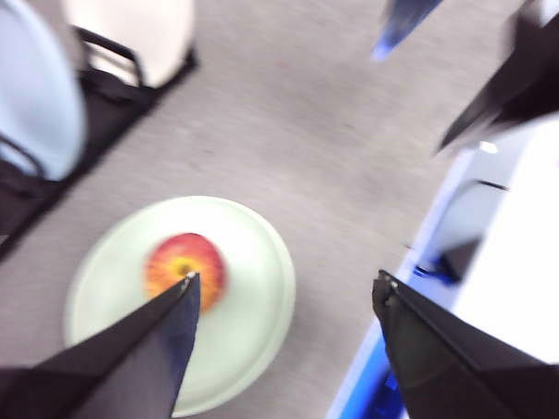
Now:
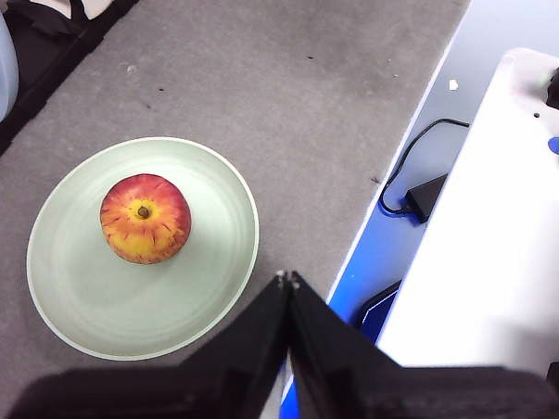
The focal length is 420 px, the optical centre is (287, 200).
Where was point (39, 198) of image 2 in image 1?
[89, 249]
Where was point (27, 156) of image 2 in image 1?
[82, 208]
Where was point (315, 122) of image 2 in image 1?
[352, 188]
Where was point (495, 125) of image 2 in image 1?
[533, 198]
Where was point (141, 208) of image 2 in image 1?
[183, 266]
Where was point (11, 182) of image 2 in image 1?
[65, 232]
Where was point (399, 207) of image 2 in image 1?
[433, 269]
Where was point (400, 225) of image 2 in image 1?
[434, 288]
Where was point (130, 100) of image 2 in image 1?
[179, 161]
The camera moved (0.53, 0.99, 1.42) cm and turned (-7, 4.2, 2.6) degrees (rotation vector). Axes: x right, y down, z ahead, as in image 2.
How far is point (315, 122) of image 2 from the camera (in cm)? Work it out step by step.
Match in image 1: (352, 188)
Lens distortion: small
Corrected for the turn = (352, 188) rotated by (7, -4.2, -2.6) degrees = (320, 134)
Disparity in y = 134 − 122 = 12 px
Pixels from centre = 134 − 200 = -66 px
Depth = (focal length × move down − pixels from centre × move ahead) / disparity = (420 × 0.99 − (-66) × 1.42) / 12 = (415.8 − (-93.72)) / 12 = 509.52 / 12 = 42.5 cm
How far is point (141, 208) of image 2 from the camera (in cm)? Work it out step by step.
Match in image 1: (183, 266)
Lens distortion: small
Corrected for the turn = (183, 266) rotated by (7, -4.2, -2.6) degrees = (153, 220)
Disparity in x = 153 − 141 = 12 px
Pixels from centre = 153 − 287 = -134 px
Depth = (focal length × move right − pixels from centre × move ahead) / disparity = (420 × 0.53 − (-134) × 1.42) / 12 = (222.6 − (-190.28)) / 12 = 412.88 / 12 = 34.4 cm
